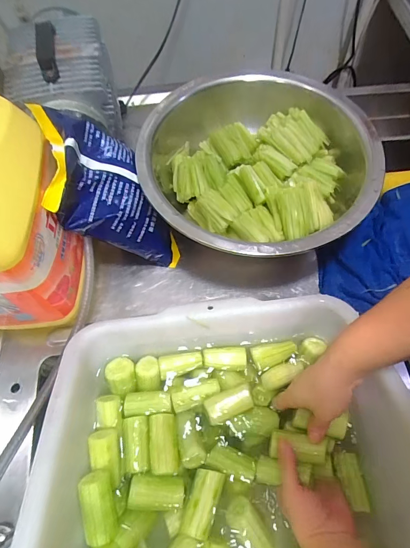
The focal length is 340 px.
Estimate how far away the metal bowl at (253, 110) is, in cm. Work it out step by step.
Edge pixels: (135, 163), (385, 163)
Actual size ≈ 37.6 cm
Size in pixels = 385 - 135 = 250 px
Depth = focal length · actual size / size in pixels = 340 · 37.6 / 250 = 51.1 cm
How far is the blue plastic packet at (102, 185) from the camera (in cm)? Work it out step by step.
Edge pixels: (27, 104), (175, 266)
Actual size ≈ 29.7 cm
Size in pixels = √((175 - 27)² + (266 - 104)²) = 219 px
Depth = focal length · actual size / size in pixels = 340 · 29.7 / 219 = 46.1 cm
